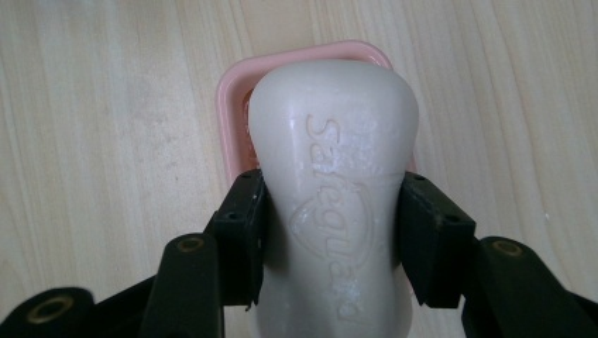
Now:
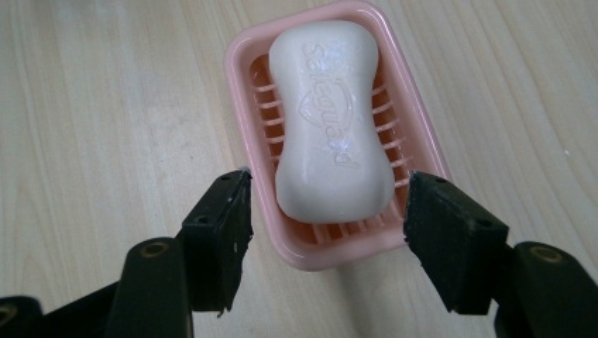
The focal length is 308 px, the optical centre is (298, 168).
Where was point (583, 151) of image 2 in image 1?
[562, 216]
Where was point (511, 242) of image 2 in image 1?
hidden
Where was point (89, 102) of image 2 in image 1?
[72, 105]
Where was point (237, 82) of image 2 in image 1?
[228, 119]
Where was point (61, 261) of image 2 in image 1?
[38, 269]
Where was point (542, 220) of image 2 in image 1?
hidden
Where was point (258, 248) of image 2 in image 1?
hidden
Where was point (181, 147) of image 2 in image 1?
[166, 166]
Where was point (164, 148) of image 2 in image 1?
[149, 165]
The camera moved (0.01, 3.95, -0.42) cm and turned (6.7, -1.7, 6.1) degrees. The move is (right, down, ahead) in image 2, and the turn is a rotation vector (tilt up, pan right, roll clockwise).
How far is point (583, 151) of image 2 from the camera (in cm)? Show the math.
Match in image 1: (562, 216)
Lens distortion: small
Corrected for the turn = (562, 216) rotated by (-6.7, 1.7, -6.1) degrees = (590, 225)
Disparity in y = 225 − 151 = 74 px
Pixels from centre = 225 − 168 = 57 px
Depth = (focal length × move down − pixels from centre × move ahead) / disparity = (308 × 3.95 − 57 × (-0.42)) / 74 = (1216.6 − (-23.94)) / 74 = 1240.54 / 74 = 16.8 cm
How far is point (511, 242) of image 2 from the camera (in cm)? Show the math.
Match in image 1: hidden, so can't triangulate
Depth ≈ 15.9 cm
